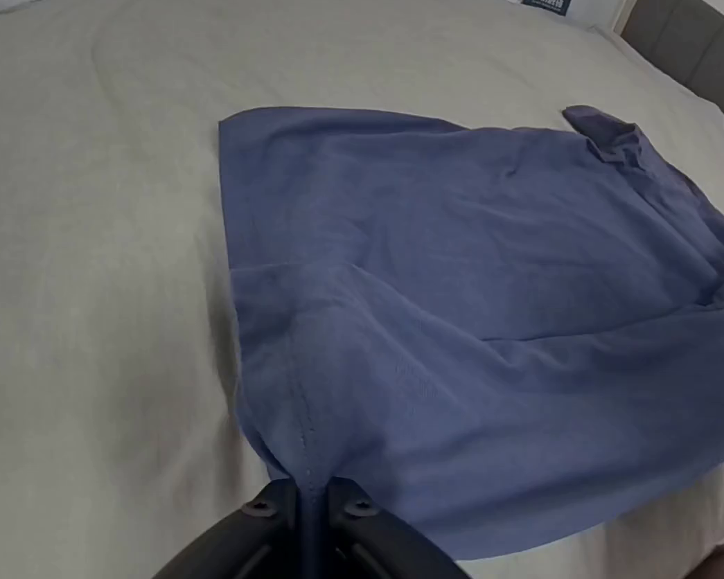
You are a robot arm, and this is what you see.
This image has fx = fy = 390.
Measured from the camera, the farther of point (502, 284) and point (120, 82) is point (120, 82).
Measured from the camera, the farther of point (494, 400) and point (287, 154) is point (287, 154).
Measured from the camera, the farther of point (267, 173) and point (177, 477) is point (267, 173).
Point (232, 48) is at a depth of 15.9 inches.
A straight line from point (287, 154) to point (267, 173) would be 1.0 inches long.
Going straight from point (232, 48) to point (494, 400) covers 18.2 inches.
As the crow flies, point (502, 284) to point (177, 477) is 8.8 inches.
